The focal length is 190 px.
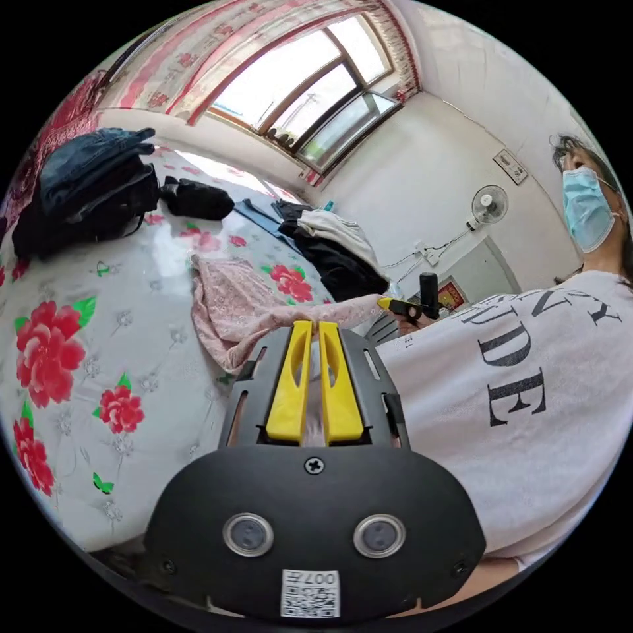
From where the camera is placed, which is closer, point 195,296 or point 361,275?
point 195,296

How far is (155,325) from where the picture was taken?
24.2 centimetres

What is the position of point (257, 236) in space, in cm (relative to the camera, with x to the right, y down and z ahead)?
(-24.3, -34.2, 67.4)

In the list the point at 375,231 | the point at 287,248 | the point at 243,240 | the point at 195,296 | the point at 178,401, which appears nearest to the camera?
the point at 178,401

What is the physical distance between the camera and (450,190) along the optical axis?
4.341ft

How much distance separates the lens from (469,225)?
134.8cm

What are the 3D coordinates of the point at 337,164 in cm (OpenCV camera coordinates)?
(21.4, -175.7, 162.6)

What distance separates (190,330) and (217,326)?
0.169 feet

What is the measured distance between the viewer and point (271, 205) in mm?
1058

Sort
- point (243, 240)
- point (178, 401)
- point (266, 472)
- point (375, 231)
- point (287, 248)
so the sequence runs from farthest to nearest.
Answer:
1. point (375, 231)
2. point (287, 248)
3. point (243, 240)
4. point (178, 401)
5. point (266, 472)

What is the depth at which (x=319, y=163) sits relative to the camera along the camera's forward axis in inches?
65.63

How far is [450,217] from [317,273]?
1.723 meters

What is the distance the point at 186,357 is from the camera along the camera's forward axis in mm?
255

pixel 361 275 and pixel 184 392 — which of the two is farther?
pixel 361 275

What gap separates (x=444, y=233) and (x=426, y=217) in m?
0.250

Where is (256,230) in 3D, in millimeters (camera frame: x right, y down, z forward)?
(-258, -383, 699)

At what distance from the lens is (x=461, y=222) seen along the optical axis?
139.1 centimetres

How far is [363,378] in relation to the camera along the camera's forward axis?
8.2 centimetres

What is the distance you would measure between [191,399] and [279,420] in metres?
0.248

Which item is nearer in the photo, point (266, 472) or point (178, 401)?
point (266, 472)

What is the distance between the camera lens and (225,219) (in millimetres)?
591

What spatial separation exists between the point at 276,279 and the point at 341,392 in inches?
21.50

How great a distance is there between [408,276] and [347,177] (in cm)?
138.0
